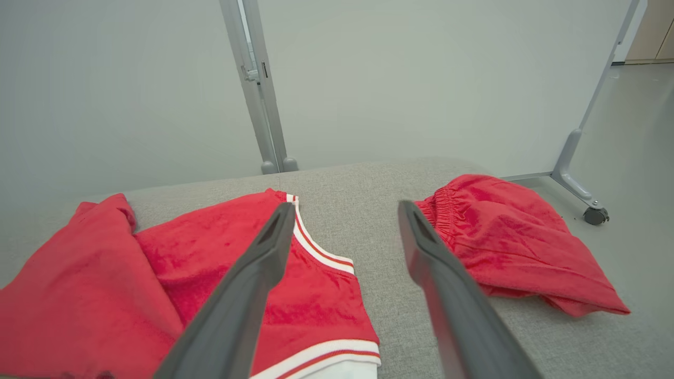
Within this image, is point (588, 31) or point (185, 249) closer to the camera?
point (185, 249)

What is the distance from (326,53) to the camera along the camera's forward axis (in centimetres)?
57.6

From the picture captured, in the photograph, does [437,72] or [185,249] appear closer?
[185,249]

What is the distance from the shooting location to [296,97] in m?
0.63

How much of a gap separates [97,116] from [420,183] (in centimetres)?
74.9

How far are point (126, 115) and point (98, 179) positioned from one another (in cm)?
22.7

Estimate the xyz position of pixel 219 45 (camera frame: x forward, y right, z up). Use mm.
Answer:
(550, -252, 312)

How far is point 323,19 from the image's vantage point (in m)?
0.54

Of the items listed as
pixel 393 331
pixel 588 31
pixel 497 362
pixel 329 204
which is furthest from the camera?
pixel 588 31

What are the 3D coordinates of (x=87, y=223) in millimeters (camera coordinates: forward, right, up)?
(296, -296, -41)

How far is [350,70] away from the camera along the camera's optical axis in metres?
0.60

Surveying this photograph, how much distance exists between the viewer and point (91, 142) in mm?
630

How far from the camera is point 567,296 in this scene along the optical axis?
20.4cm

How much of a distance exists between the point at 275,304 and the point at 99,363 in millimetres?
141

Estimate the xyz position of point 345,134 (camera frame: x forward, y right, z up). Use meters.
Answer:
(0.685, 0.024, 0.145)

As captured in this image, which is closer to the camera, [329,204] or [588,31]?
[329,204]

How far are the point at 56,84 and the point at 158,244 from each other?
589mm

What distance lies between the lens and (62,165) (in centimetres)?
64.8

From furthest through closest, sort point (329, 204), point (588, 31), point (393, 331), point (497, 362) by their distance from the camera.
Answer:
point (588, 31)
point (329, 204)
point (393, 331)
point (497, 362)

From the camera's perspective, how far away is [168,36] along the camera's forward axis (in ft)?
1.73

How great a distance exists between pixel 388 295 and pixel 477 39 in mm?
614

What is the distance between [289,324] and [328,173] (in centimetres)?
26.0

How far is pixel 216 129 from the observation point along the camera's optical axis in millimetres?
656
